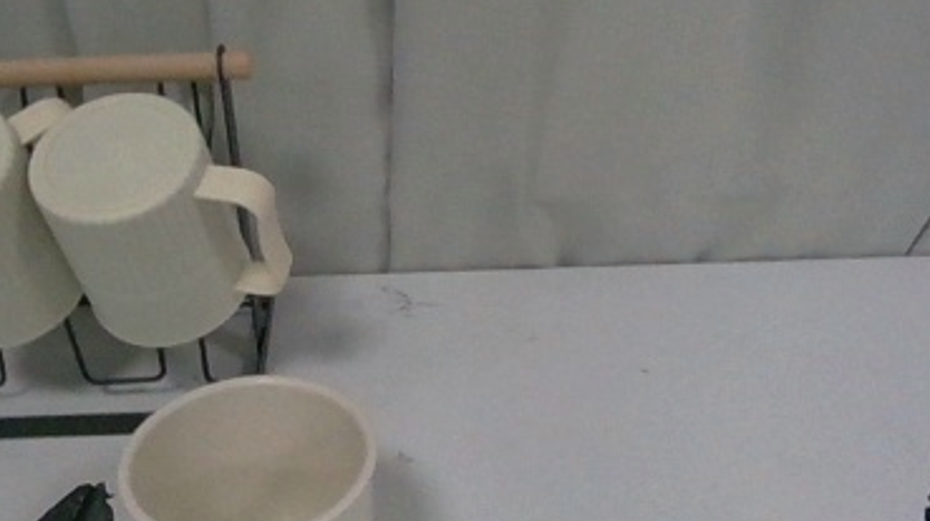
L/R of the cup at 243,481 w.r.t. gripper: Left
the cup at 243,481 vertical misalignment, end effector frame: Down by 224 mm
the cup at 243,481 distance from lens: 428 mm
